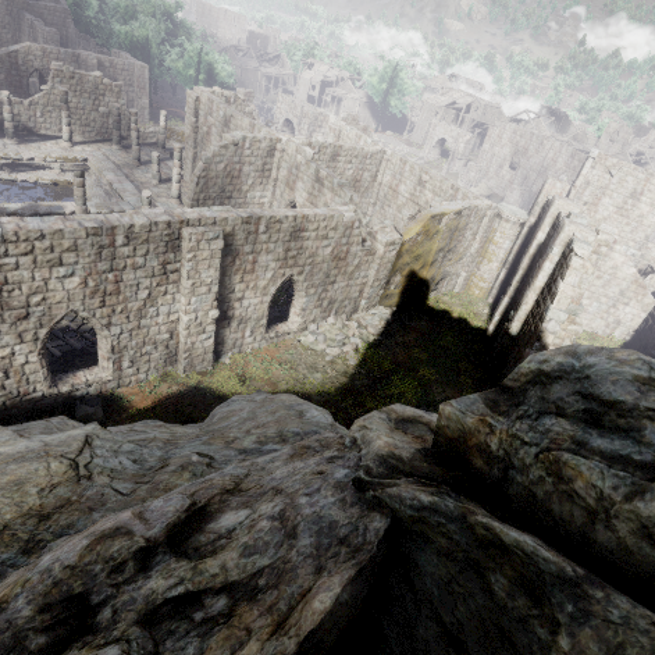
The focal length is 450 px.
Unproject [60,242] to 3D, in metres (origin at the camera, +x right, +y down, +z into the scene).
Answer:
(-7.30, -2.33, 13.19)

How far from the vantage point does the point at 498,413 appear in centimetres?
266

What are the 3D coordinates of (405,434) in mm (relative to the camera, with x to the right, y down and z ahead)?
(651, 883, 3594)

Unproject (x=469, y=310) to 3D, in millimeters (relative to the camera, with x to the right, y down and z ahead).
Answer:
(9242, -1074, 28042)

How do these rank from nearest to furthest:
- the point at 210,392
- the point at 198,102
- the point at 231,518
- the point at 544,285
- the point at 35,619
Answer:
the point at 35,619 → the point at 231,518 → the point at 210,392 → the point at 544,285 → the point at 198,102

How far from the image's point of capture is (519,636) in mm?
1997

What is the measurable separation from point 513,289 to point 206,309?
1651cm

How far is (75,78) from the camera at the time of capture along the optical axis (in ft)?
120

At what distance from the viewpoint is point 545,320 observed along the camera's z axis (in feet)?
57.1

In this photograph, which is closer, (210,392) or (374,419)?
(374,419)

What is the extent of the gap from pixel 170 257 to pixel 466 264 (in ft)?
66.5

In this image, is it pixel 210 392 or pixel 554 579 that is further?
pixel 210 392

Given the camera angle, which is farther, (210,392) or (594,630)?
(210,392)

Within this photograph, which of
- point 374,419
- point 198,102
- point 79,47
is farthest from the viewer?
point 79,47

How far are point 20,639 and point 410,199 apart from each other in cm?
3284

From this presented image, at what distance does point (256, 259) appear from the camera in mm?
17979

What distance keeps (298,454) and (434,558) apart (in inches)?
64.1

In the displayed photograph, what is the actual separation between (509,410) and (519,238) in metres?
28.0

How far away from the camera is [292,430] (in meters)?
5.56

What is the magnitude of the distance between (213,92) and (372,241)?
1932cm

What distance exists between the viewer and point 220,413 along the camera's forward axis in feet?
21.1

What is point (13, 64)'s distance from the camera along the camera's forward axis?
4355cm

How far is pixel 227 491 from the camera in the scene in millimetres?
3126
